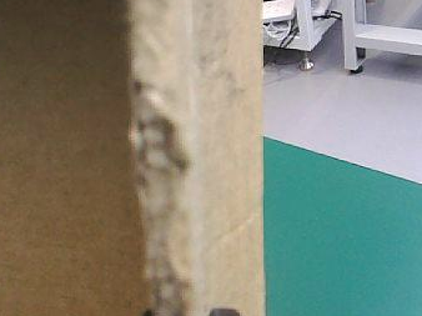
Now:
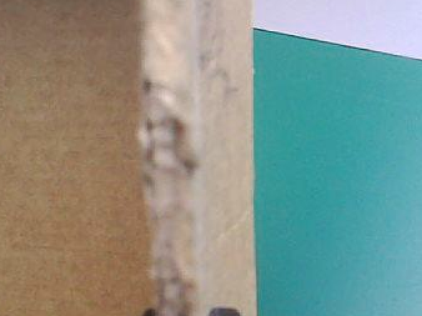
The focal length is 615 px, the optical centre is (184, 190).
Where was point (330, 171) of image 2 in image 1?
[417, 279]
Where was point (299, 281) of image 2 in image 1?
out of view
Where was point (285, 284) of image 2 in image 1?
out of view
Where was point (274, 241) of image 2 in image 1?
out of view
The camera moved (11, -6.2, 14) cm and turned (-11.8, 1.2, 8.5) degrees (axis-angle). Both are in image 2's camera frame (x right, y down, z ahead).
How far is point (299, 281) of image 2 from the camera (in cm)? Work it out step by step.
Match in image 1: out of view, so can't triangulate
Estimated depth ≈ 47.2 cm
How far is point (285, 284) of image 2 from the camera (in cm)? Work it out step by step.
Match in image 1: out of view, so can't triangulate
Estimated depth ≈ 47.5 cm
